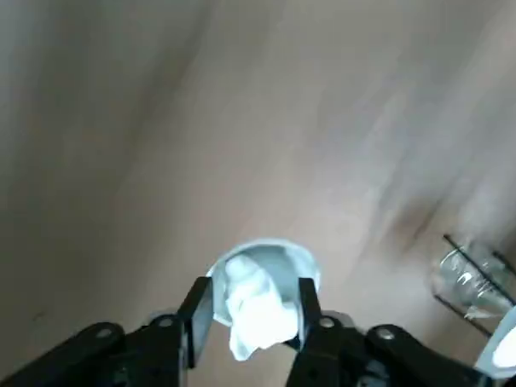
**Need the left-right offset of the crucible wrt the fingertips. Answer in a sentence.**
Measured left/right from the fingertips, the crucible sits 1.6 centimeters right.

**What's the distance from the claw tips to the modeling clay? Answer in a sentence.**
Right now, the modeling clay is 1.8 centimeters from the gripper tips.

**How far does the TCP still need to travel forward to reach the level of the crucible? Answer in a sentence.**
In the pointing direction, the distance still to close between the jaws and the crucible is 0.7 centimeters.

